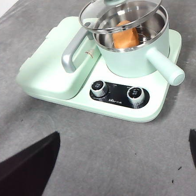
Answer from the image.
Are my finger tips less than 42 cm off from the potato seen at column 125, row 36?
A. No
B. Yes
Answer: B. Yes
